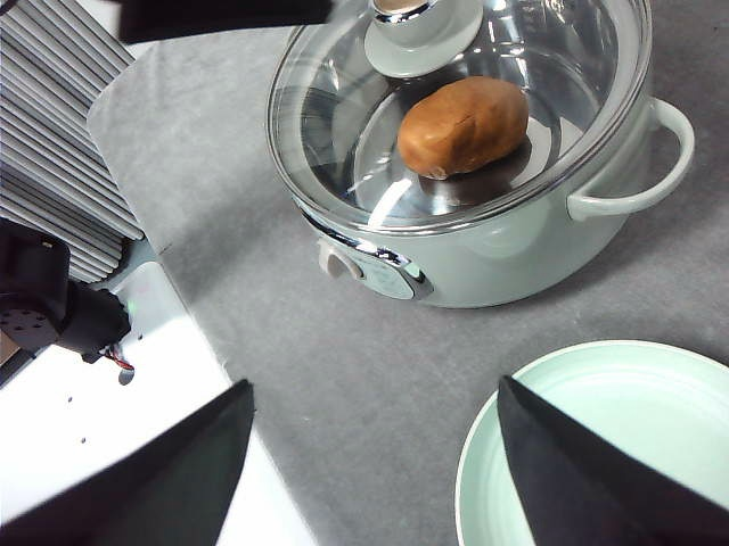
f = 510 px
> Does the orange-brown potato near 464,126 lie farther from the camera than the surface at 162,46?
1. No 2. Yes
1
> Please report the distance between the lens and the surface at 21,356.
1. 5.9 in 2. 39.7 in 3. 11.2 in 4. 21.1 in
4
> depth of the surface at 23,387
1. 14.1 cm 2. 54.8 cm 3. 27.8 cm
2
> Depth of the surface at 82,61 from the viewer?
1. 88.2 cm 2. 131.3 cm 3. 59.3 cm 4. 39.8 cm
2
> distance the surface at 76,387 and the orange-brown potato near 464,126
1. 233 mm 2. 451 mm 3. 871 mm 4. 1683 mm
2
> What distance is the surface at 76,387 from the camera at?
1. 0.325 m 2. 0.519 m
2
